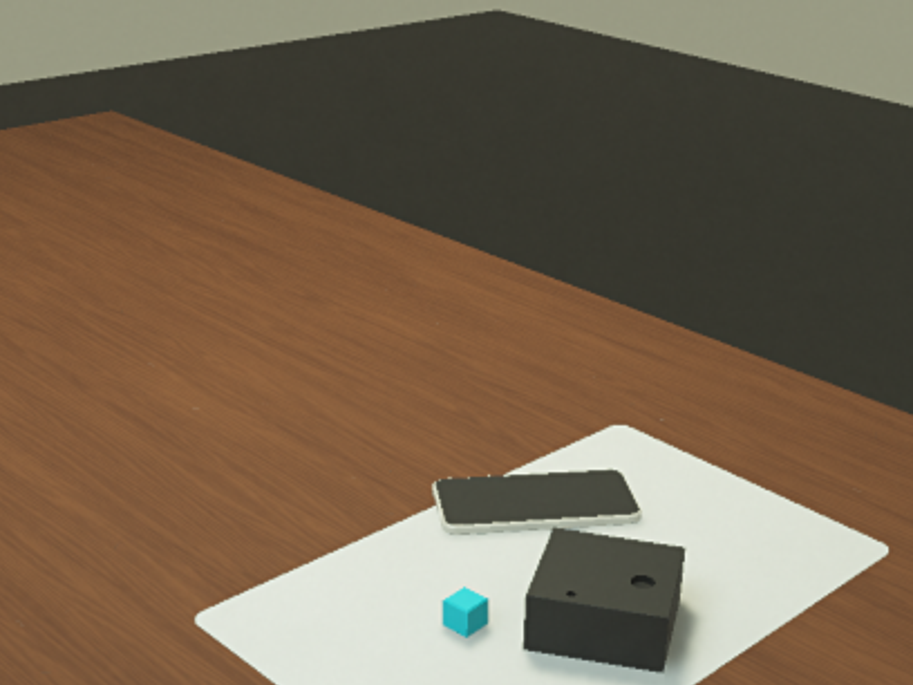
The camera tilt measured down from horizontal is 24 deg.
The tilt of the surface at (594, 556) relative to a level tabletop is 0 deg.
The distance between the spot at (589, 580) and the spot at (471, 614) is 80 mm.
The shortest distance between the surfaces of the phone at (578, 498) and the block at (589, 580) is 63 mm.
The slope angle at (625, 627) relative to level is 90 deg.
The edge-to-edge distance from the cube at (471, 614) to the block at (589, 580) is 28 mm.
